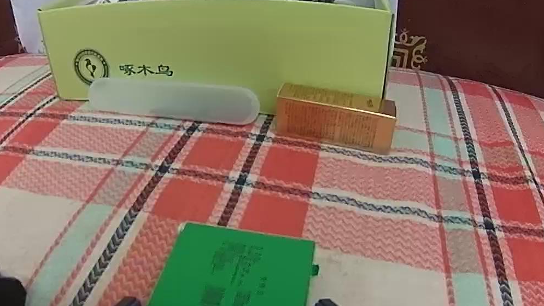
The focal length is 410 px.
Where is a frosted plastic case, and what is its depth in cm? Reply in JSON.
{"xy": [173, 101], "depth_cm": 29.6}
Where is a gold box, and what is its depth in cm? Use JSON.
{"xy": [334, 117], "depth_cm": 25.7}
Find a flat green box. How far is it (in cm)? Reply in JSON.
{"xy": [233, 296], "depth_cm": 14.5}
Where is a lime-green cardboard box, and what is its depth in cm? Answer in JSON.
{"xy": [225, 41], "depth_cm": 26.8}
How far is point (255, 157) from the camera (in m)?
0.26
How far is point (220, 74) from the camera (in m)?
0.29
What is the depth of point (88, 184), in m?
0.25
